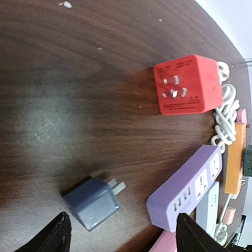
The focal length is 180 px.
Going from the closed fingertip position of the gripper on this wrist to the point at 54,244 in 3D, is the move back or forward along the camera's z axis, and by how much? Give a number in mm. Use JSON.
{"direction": "back", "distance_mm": 23}

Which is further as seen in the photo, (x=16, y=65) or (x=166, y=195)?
(x=166, y=195)

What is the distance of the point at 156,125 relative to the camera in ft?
0.671

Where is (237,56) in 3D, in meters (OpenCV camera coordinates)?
(0.377, -0.238, 0.489)

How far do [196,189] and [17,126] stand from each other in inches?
8.49

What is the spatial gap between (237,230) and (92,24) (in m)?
0.864

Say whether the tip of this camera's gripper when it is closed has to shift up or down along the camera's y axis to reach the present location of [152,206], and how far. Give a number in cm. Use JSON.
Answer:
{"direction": "down", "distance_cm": 3.6}

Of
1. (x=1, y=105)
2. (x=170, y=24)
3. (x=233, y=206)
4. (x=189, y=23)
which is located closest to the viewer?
(x=1, y=105)

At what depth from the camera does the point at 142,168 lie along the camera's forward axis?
0.621 feet

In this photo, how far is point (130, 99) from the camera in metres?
0.179

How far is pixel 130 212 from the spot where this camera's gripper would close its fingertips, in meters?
0.096

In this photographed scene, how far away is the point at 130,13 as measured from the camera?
18.2 centimetres

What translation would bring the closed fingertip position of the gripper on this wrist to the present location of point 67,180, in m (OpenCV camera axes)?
(-0.047, -0.011, 0.043)

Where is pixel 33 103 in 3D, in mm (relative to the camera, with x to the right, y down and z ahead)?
(-69, -17, 118)

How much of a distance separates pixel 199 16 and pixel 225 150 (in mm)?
294

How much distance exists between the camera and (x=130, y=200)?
0.583ft

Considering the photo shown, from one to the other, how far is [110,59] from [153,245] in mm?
224

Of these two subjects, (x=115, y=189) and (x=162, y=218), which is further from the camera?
(x=162, y=218)

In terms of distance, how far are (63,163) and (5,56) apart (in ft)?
0.314

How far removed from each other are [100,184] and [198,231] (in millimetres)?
82

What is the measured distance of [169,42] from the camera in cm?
22.9

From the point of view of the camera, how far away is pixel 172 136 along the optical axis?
223mm

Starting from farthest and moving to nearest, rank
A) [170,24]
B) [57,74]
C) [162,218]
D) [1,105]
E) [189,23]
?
[189,23] → [170,24] → [162,218] → [57,74] → [1,105]

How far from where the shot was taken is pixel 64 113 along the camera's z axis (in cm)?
13.4

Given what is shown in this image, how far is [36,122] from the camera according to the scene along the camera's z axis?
0.120 meters

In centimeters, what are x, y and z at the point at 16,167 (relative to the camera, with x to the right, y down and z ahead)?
(-7.9, 3.0, 10.9)

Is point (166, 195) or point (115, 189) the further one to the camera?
point (166, 195)
